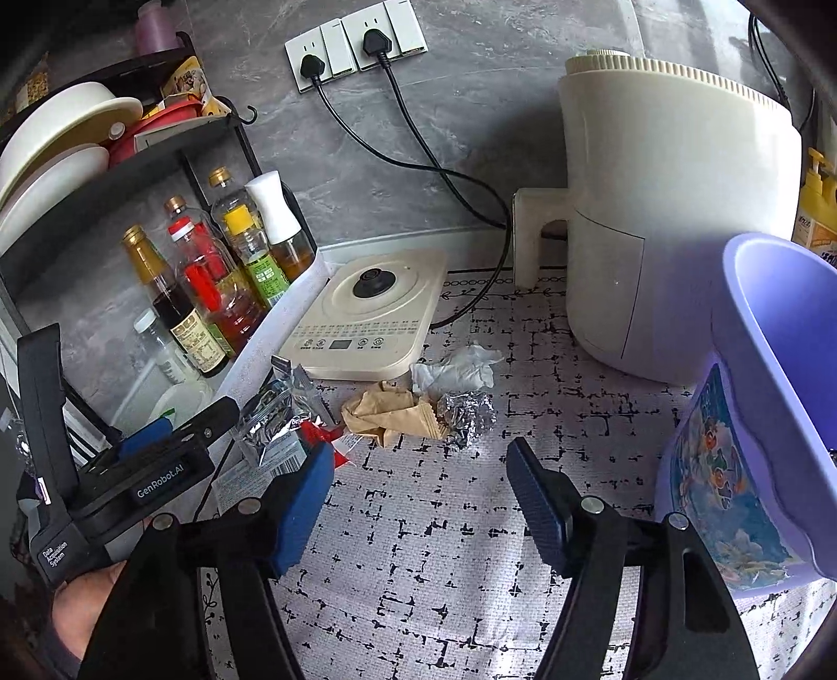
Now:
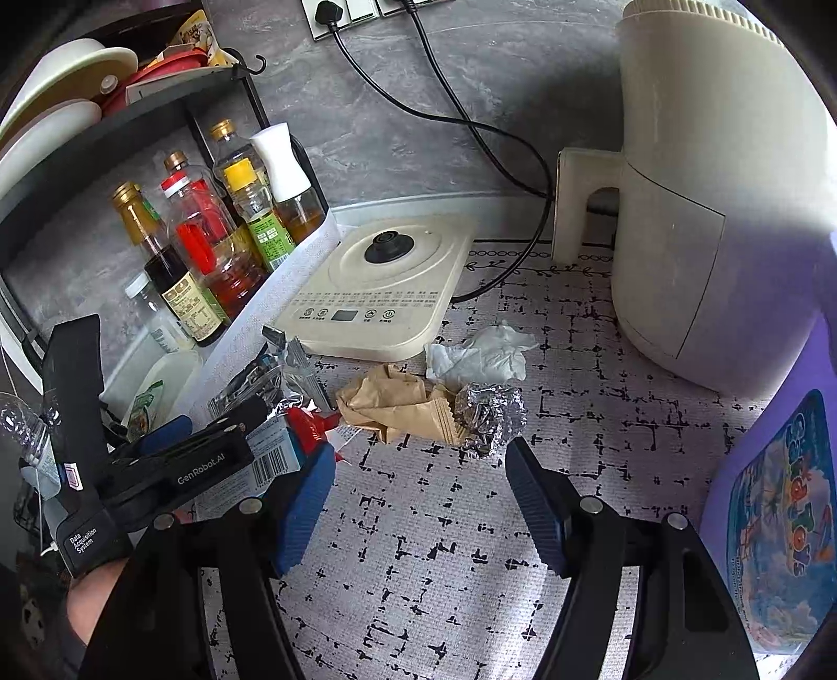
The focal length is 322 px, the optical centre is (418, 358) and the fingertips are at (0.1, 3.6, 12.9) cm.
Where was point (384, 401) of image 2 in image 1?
[381, 409]
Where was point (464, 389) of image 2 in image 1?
[444, 396]
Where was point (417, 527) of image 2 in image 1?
[414, 511]
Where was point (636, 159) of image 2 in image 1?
[577, 196]
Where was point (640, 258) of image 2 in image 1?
[584, 279]
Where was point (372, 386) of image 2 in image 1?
[371, 398]
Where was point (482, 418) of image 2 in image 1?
[459, 417]
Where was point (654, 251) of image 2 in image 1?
[594, 272]
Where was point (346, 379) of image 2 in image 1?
[345, 398]
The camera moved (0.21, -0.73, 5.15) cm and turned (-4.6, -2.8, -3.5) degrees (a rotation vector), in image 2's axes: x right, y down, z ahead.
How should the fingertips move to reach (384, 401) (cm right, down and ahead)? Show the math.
Match in image 1: (381, 409)
Lens distortion: small
With the camera's turn undone = (381, 409) rotated by (4.6, 2.8, 3.5) degrees = (395, 381)
Disparity in y = 381 - 401 = -20 px
Pixels from centre = 381 - 358 = 23 px
Depth = (focal length * move down - pixels from centre * move ahead) / disparity = (322 * (-0.73) - 23 * 5.15) / (-20) = (-235.06 - 118.45) / (-20) = -353.51 / (-20) = 17.7 cm
Right of the camera = (x - centre x) * depth / focal length = (384 - 418) * 17.7 / 322 = -1.9 cm
Down from the camera = (y - centre y) * depth / focal length = (401 - 358) * 17.7 / 322 = 2.4 cm
Offset = (right, down, depth) - fingertips = (-1.9, 2.4, 17.7) - (0.1, 3.6, 12.9) = (-2.0, -1.2, 4.8) cm
Would the fingertips close on that exact spot? no
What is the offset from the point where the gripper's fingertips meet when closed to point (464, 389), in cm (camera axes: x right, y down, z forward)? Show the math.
Match in image 1: (444, 396)
Lens distortion: small
With the camera's turn undone = (444, 396) rotated by (4.6, 2.8, 3.5) degrees = (458, 372)
Disparity in y = 372 - 389 = -17 px
Pixels from centre = 372 - 358 = 14 px
Depth = (focal length * move down - pixels from centre * move ahead) / disparity = (322 * (-0.73) - 14 * 5.15) / (-17) = (-235.06 - 72.1) / (-17) = -307.16 / (-17) = 18.1 cm
Right of the camera = (x - centre x) * depth / focal length = (464 - 418) * 18.1 / 322 = 2.6 cm
Down from the camera = (y - centre y) * depth / focal length = (389 - 358) * 18.1 / 322 = 1.7 cm
Offset = (right, down, depth) - fingertips = (2.6, 1.7, 18.1) - (0.1, 3.6, 12.9) = (2.5, -1.9, 5.2) cm
Would the fingertips close on that exact spot? no
